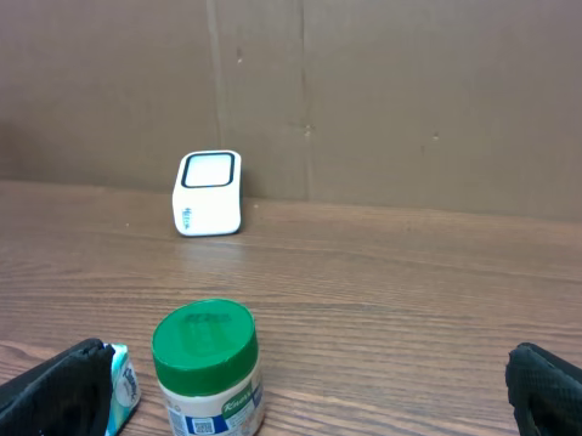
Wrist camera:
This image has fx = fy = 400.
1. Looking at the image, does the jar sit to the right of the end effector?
No.
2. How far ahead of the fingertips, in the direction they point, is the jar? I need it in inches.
About 4.7 inches.
